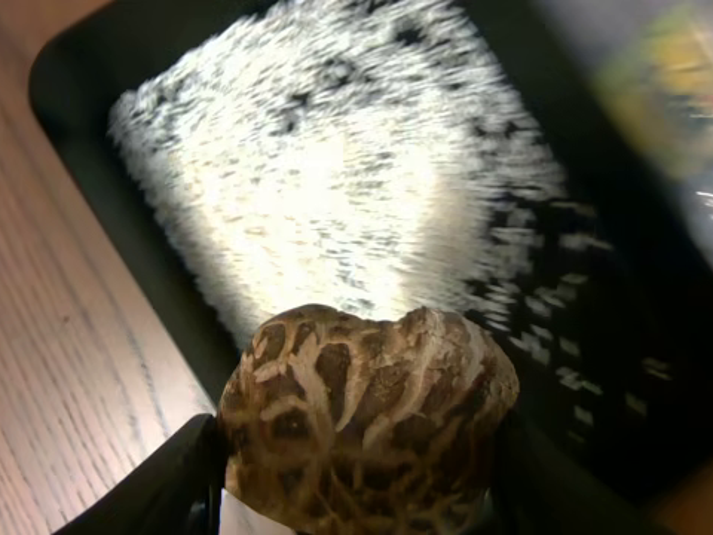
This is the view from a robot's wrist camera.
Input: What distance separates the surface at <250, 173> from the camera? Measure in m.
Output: Roughly 0.222 metres
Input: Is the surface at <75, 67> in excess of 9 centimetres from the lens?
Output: Yes
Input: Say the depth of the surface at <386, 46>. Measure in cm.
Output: Roughly 22.5 centimetres
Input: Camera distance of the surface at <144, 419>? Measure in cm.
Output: Roughly 21.8 centimetres
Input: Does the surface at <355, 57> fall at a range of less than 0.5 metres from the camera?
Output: Yes
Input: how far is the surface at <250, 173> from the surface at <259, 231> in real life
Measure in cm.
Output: Roughly 2.7 centimetres
